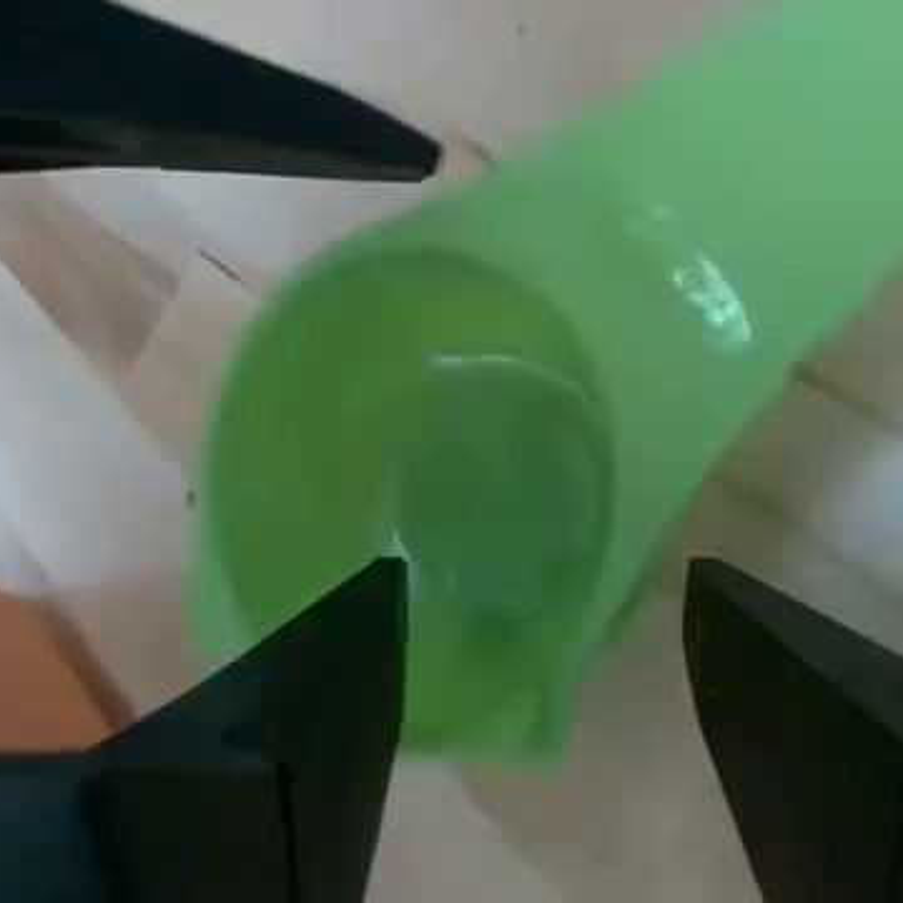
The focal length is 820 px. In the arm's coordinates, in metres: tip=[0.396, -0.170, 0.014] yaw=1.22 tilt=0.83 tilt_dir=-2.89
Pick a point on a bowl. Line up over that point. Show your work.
Bowl: pixel (487, 477)
Where the gripper would land: (582, 605)
Offset right in the image ≈ -0.014 m
Offset up in the image ≈ 0.020 m
Image right, in the arm's axes = (cos(yaw), sin(yaw)) = (cos(1.22), sin(1.22)) = (0.344, 0.939)
Image up, in the arm's axes = (-sin(yaw), cos(yaw)) = (-0.939, 0.344)
Move = offset right × image right + offset up × image up = -0.014 × (0.344, 0.939) + 0.020 × (-0.939, 0.344) = (-0.024, -0.006) m
New position = tip + move = (0.396, -0.170) + (-0.024, -0.006) = (0.372, -0.176) m
Distance to move = √((-0.024)² + (-0.006)²) = 0.025 m
Lined up before moving (within 0.02 m)? 0.025 ≥ 0.02, so no
